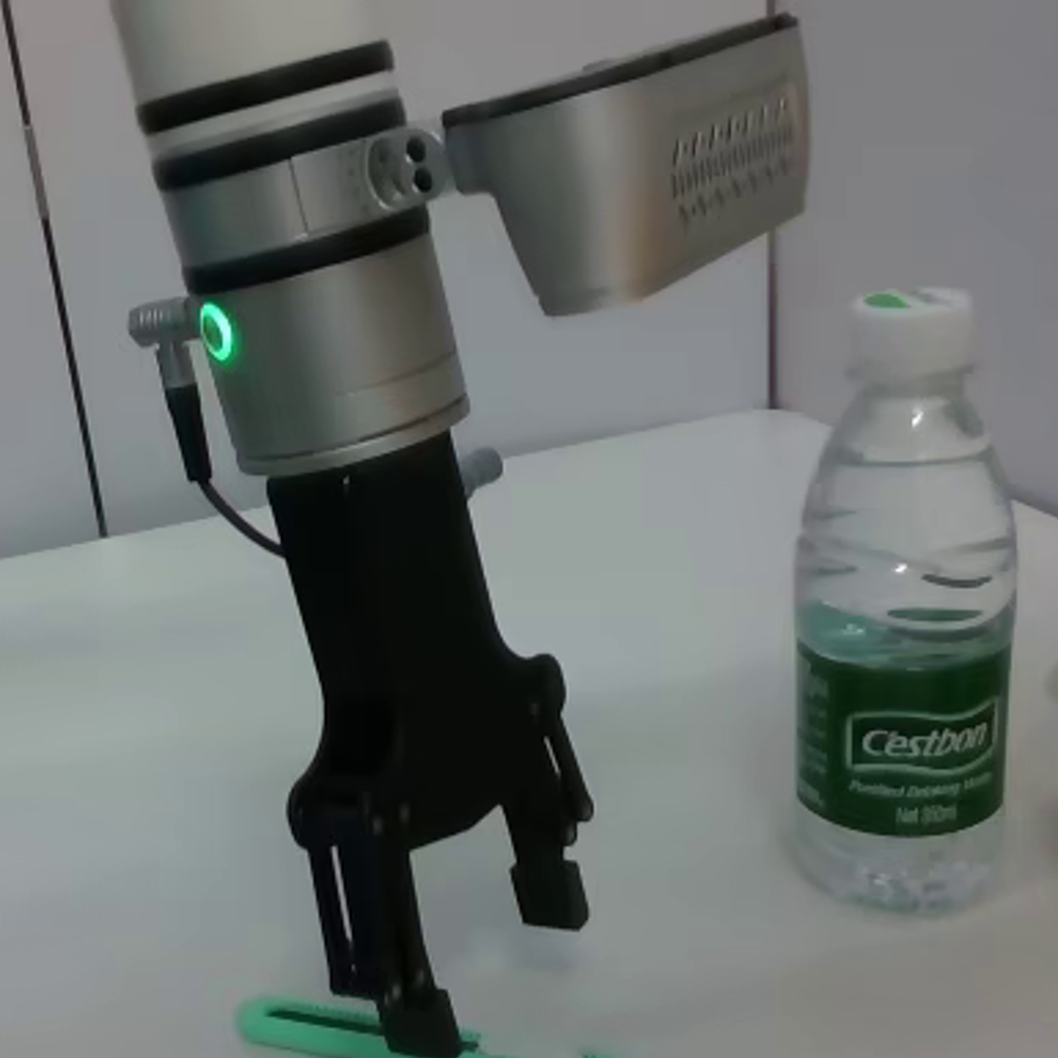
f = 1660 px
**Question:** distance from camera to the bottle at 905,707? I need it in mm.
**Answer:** About 465 mm.

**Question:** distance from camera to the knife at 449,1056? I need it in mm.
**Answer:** About 421 mm.

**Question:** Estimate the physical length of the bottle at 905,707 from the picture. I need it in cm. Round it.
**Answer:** About 18 cm.

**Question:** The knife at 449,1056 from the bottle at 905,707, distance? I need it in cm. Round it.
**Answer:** About 16 cm.

